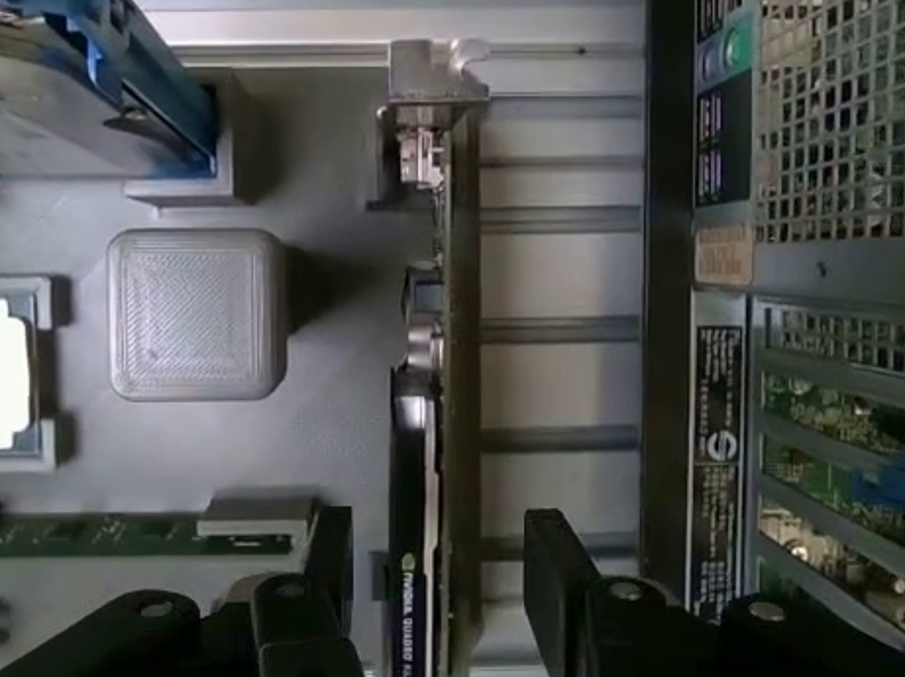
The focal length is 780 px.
Input: Does the grey square block near x=197, y=314 fail to be nearer the lens than the gpu?
Output: no
Input: Reading the image from right to left, which do you come to first, the grey square block near x=197, y=314 or the gpu?
Output: the gpu
Input: Sweeping your eyes across the image from left to right, which do you reach first, the gpu or the grey square block near x=197, y=314?
Output: the grey square block
